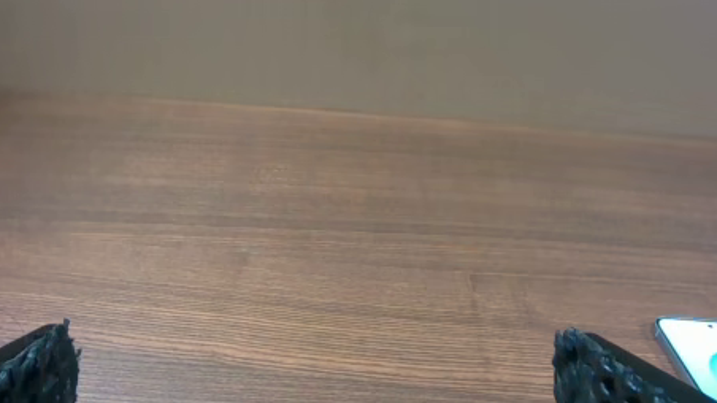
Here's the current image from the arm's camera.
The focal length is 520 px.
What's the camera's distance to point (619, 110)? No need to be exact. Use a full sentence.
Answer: The camera sees point (619, 110) at a depth of 62 centimeters.
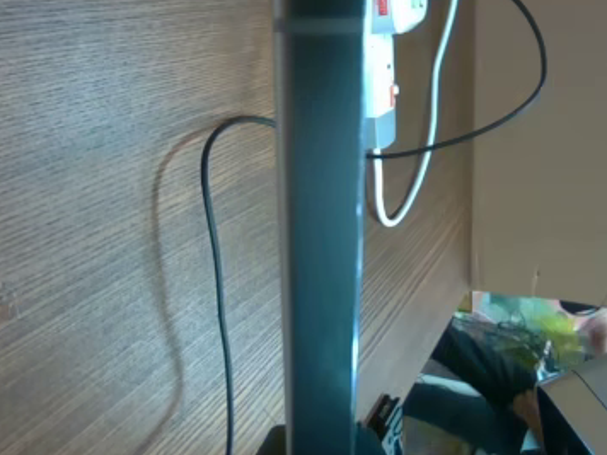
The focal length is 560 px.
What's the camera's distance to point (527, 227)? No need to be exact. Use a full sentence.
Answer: The camera sees point (527, 227) at a depth of 88 centimeters.
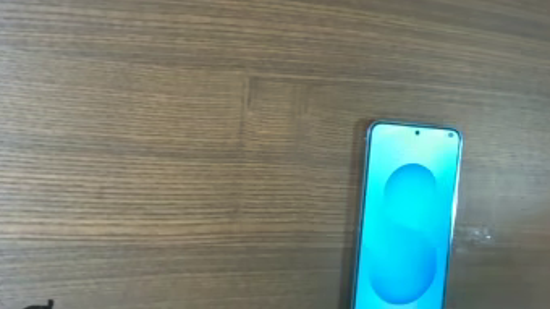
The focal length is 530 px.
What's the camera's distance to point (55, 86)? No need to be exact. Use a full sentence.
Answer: The camera sees point (55, 86) at a depth of 29 centimeters.
